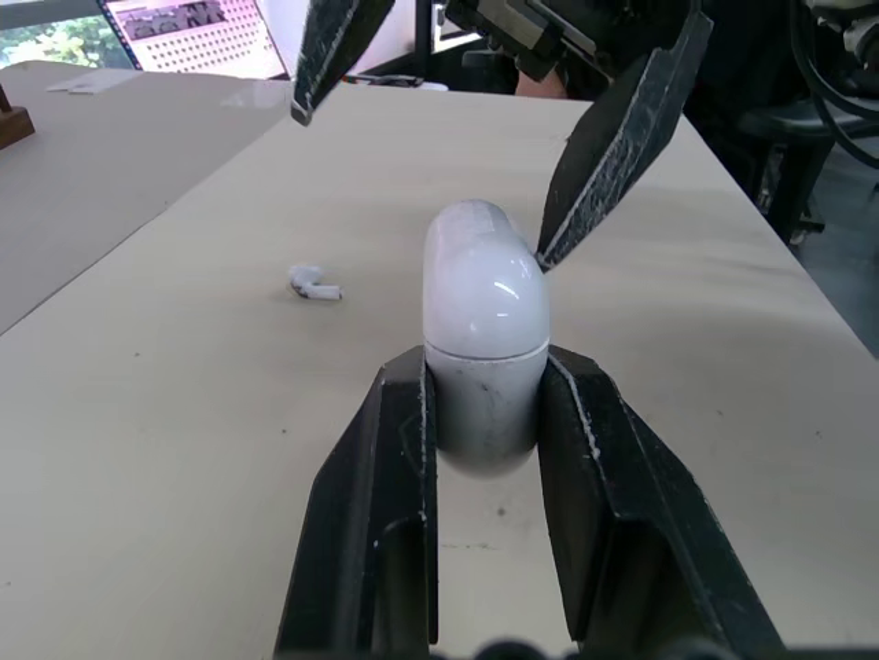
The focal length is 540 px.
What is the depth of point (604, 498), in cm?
6.1
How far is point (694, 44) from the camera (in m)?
0.123
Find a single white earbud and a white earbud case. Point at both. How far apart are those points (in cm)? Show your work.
Single white earbud: at (313, 288), depth ≈ 26.0 cm
White earbud case: at (484, 310), depth ≈ 7.8 cm
Difference in the image plane ≈ 6.9 cm
Depth difference = 26.0 − 7.8 = 18.2 cm
Straight-line distance = √(difference in the image plane² + depth difference²) = √(6.9² + 18.2²) = 19.5 cm
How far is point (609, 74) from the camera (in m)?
0.142
